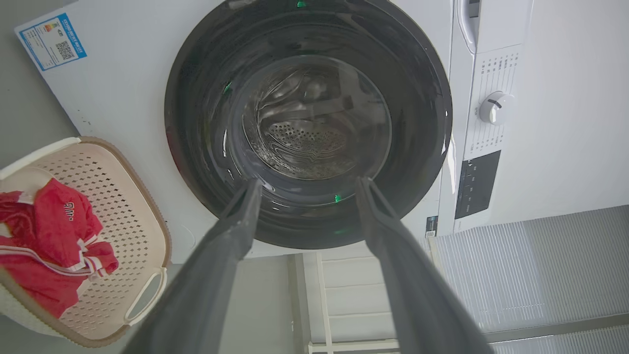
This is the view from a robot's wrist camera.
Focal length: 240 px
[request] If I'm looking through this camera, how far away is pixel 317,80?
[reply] The depth is 44 cm.
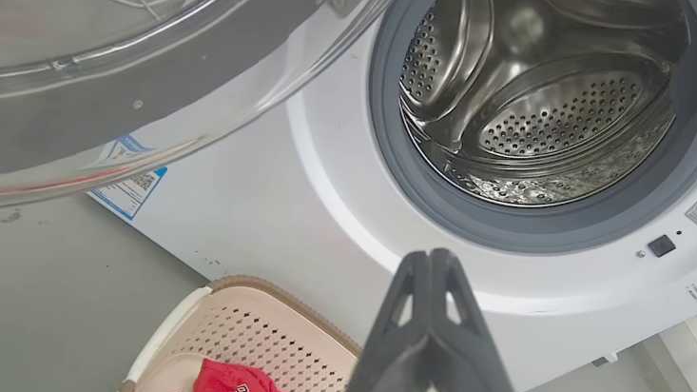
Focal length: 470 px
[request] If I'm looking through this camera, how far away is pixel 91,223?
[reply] The depth is 64 cm.
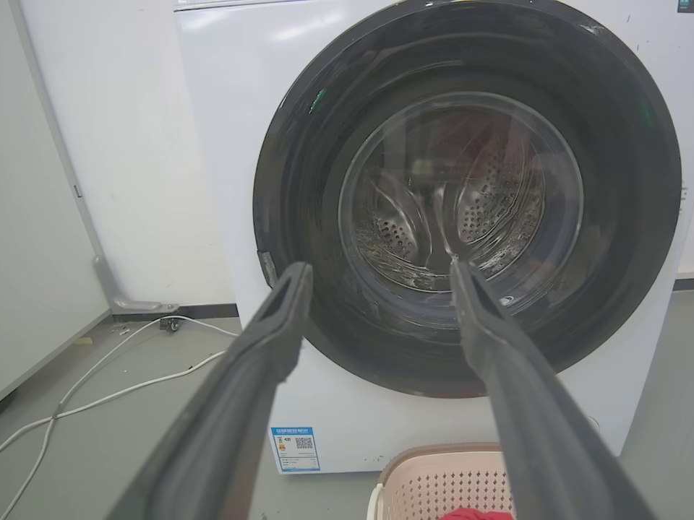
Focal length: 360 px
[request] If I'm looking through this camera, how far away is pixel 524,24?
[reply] The depth is 31 cm.
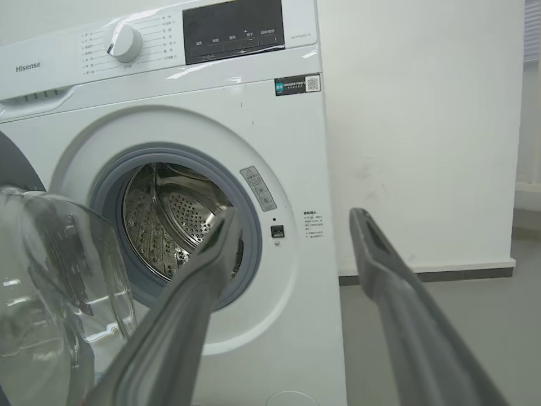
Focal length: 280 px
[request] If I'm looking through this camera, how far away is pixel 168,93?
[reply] The depth is 44 cm.
